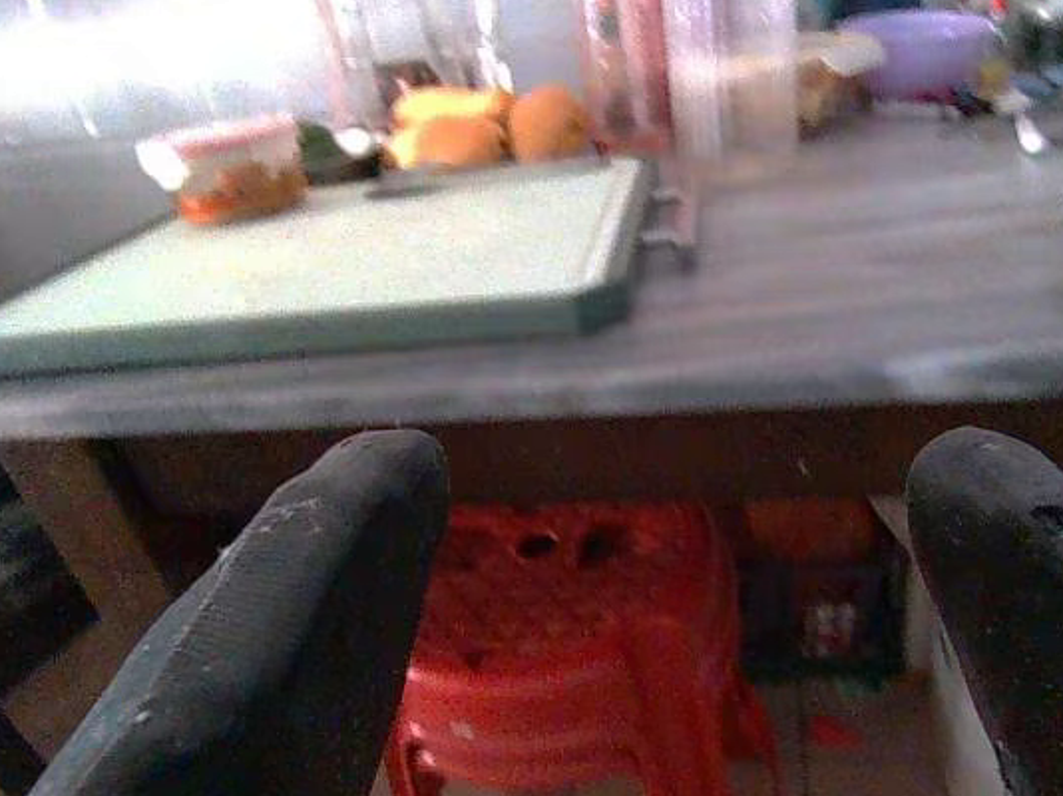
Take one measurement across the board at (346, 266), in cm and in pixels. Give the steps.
Physical span ≈ 36.0 cm
Endpoints: (23, 292), (637, 243)
Span in pixels = sqrt((637 - 23)^2 + (292 - 243)^2) = 616 px
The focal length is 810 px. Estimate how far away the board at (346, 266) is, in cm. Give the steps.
Depth = focal length * physical span / span in pixels = 810 * 36.0 / 616 = 47.3 cm
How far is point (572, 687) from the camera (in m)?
0.53
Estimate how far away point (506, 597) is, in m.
0.60
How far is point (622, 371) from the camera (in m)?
0.34
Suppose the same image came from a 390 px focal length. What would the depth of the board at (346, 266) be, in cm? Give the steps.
Depth = focal length * physical span / span in pixels = 390 * 36.0 / 616 = 22.8 cm
